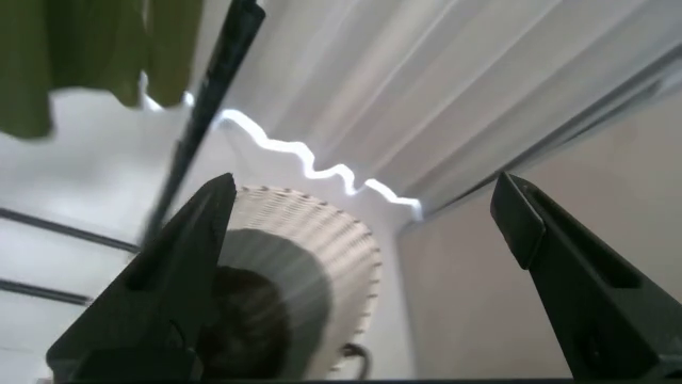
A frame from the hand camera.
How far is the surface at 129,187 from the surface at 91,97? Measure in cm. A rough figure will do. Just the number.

31

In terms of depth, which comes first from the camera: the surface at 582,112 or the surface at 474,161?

surface at 582,112

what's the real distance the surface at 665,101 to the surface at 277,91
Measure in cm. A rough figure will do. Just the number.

106

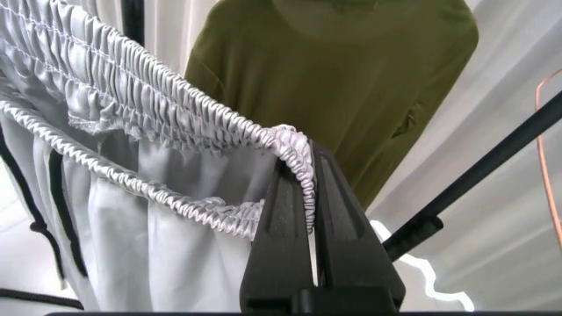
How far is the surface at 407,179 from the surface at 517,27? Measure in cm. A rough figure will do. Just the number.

57

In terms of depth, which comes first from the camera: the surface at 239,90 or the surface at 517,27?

surface at 239,90

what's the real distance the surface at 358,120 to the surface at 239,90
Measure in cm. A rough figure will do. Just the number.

21

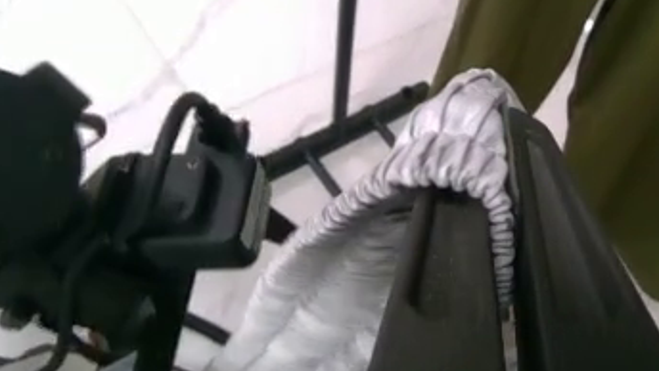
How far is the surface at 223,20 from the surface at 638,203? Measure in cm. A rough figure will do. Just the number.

96

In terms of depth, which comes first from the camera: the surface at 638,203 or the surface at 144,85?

surface at 638,203

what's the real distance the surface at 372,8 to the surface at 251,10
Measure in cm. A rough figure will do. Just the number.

25

